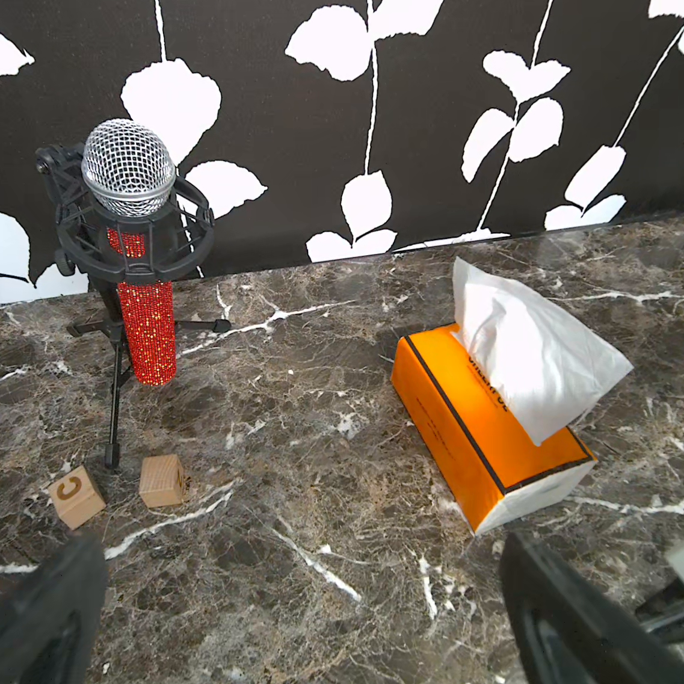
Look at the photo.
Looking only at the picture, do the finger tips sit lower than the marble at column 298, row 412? yes
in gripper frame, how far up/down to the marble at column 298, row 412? down 17.6 cm
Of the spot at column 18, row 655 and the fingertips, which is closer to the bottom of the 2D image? the spot at column 18, row 655
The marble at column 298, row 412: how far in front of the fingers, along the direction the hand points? 27.2 cm
